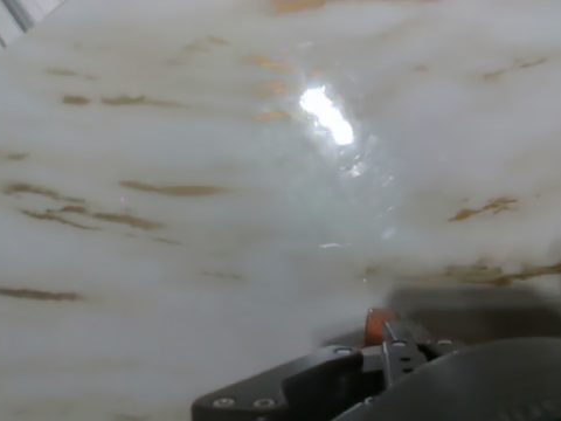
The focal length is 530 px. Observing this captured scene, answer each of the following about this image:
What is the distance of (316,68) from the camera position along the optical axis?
0.359m

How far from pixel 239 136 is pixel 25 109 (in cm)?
15.4

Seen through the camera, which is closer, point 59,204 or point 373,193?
point 373,193

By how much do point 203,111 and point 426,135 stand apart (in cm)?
15.3

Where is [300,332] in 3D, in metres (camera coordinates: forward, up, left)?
(0.364, -0.084, -0.014)

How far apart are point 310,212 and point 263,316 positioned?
0.079 metres

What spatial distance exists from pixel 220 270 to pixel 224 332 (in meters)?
0.043

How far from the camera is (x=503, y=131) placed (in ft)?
1.127

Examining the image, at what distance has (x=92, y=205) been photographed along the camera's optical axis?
38.3 cm

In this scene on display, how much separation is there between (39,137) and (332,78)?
0.211m

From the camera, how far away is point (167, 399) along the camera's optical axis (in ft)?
1.237

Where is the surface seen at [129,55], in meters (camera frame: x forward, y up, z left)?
(0.377, 0.108, 0.105)

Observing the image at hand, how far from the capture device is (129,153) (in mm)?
378

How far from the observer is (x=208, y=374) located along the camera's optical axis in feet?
1.223

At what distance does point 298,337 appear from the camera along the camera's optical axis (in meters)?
0.364

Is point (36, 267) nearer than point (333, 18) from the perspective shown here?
No

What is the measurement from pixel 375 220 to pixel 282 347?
0.109 metres

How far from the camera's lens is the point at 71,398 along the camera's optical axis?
1.268 feet

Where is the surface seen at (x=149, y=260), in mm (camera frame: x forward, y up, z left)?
(378, -35, 92)

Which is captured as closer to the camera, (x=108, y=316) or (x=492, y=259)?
(x=492, y=259)

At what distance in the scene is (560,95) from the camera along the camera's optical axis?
0.338 meters
